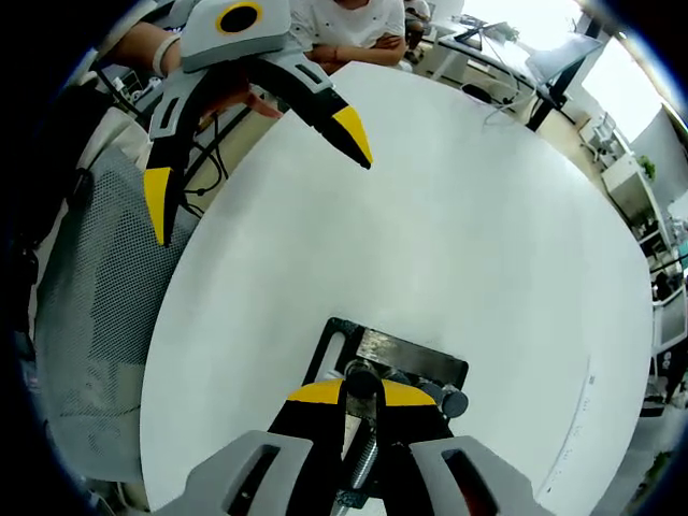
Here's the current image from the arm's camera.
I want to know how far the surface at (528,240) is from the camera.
Approximately 0.230 m

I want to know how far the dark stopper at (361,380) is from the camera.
Approximately 0.114 m

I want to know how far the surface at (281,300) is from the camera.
Approximately 0.194 m

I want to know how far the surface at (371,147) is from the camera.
Approximately 0.253 m

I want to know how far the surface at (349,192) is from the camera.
Approximately 0.230 m

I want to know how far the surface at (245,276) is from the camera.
Approximately 0.198 m

